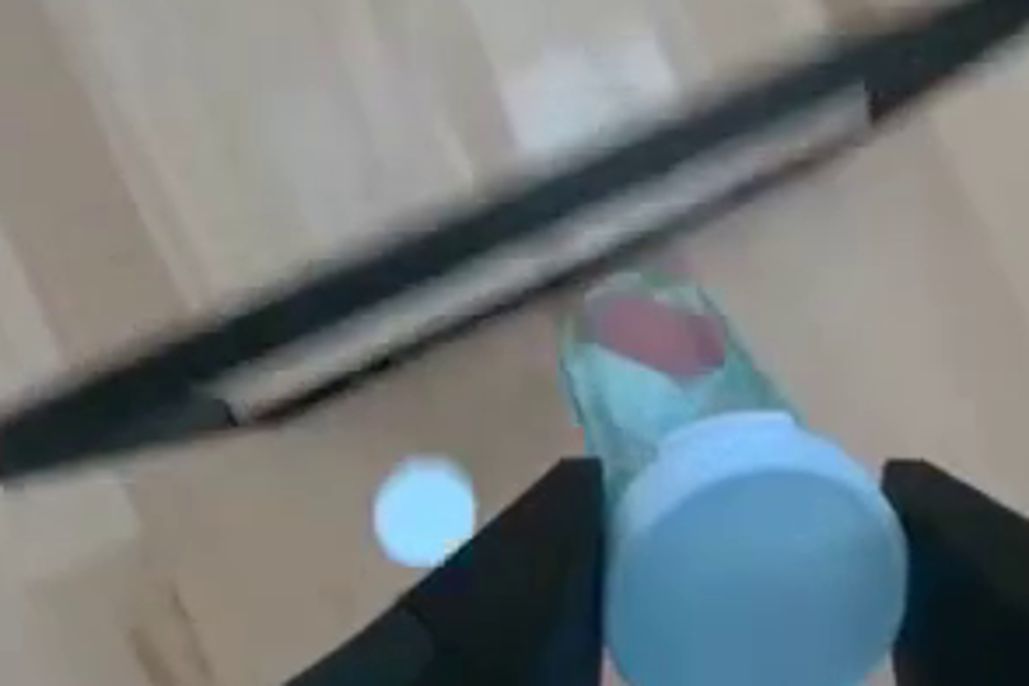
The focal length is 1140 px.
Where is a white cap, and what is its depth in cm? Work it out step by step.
Pixel: (754, 519)
Edges: (610, 572), (904, 572)
Size in the image = 904 - 610 = 294 px
True size ~ 2.4 cm
Depth = focal length * true size / size in the image = 1140 * 2.4 / 294 = 9.3 cm
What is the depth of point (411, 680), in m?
0.065
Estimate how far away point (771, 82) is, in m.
0.206
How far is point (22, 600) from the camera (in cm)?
34.3
